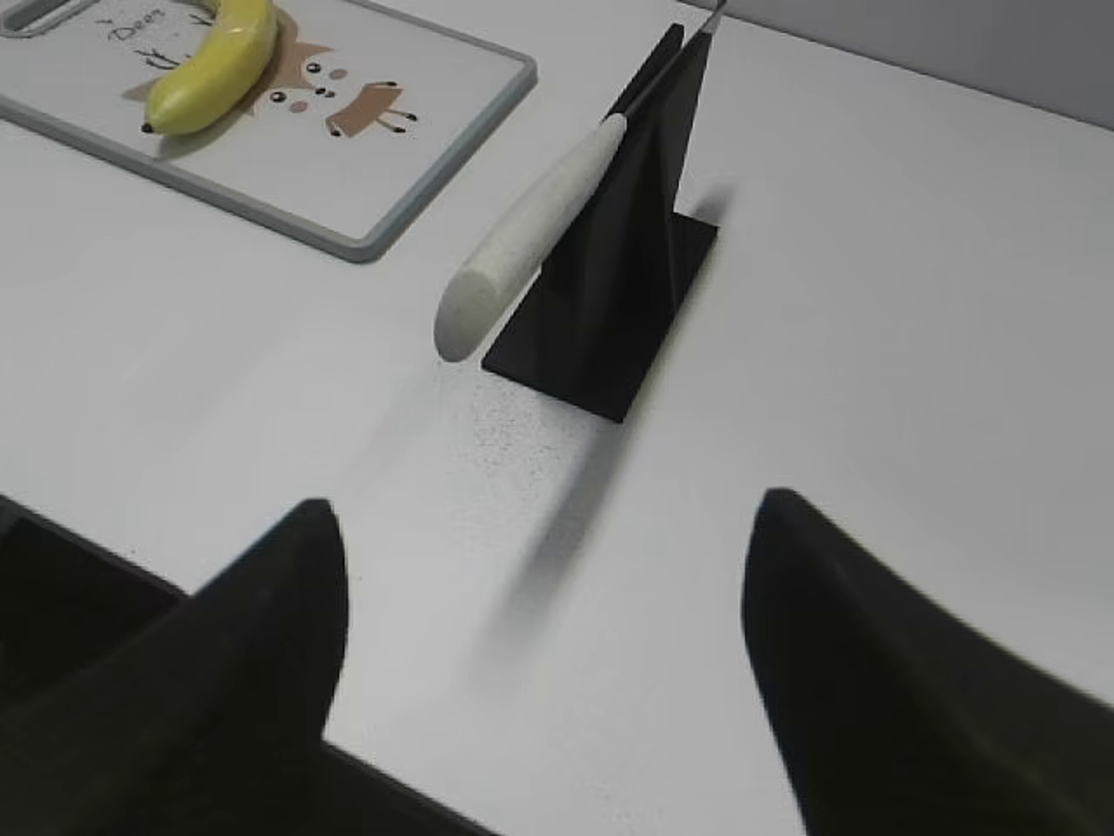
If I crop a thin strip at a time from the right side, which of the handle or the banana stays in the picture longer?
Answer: the banana
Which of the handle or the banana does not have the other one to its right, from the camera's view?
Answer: the handle
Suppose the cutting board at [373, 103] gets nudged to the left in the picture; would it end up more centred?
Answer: no
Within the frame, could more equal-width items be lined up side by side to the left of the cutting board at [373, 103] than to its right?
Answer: no
